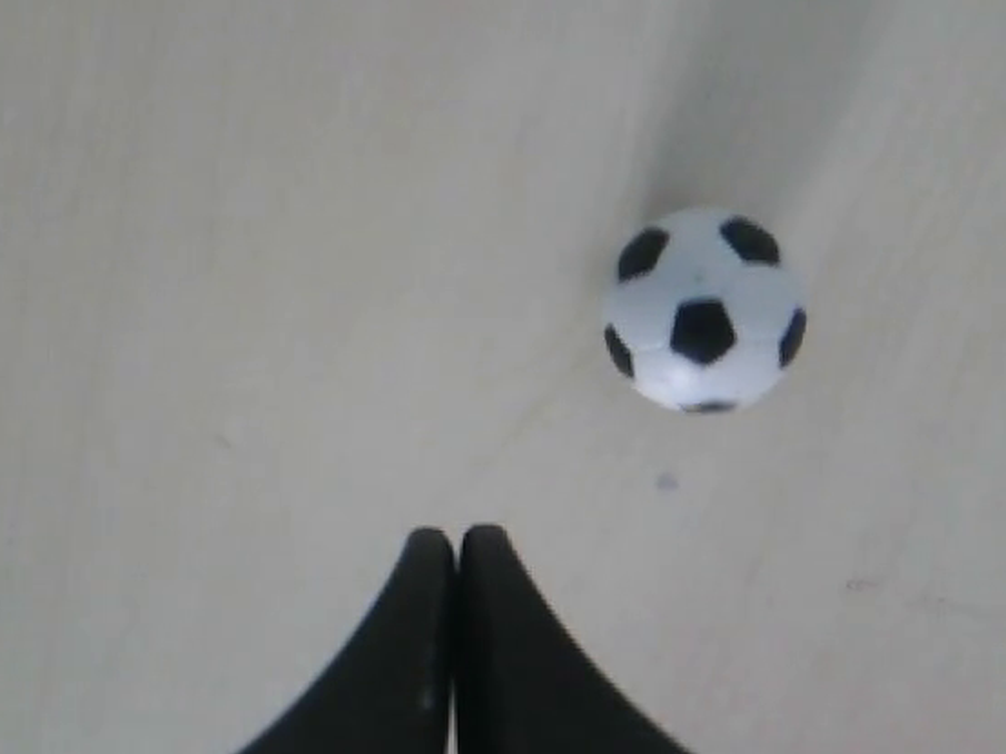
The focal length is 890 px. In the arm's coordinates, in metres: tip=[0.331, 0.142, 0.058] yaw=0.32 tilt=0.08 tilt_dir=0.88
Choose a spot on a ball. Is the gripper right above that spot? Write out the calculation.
Ball: pixel (701, 309)
Spot straight below the gripper: (438, 415)
Error right in the image ≈ 0.039 m
Error up in the image ≈ 0.031 m
Image right, in the arm's axes = (cos(yaw), sin(yaw)) = (cos(0.32), sin(0.32)) = (0.949, 0.315)
Image up, in the arm's axes = (-sin(yaw), cos(yaw)) = (-0.315, 0.949)
Move = error right · image right + error up · image up = 0.039 · (0.949, 0.315) + 0.031 · (-0.315, 0.949) = (0.027, 0.042) m
New position = tip + move = (0.331, 0.142) + (0.027, 0.042) = (0.358, 0.184) m
Length of the move = √(0.027² + 0.042²) = 0.050 m
Lined up (within 0.02 m)? 0.050 ≥ 0.02, so no
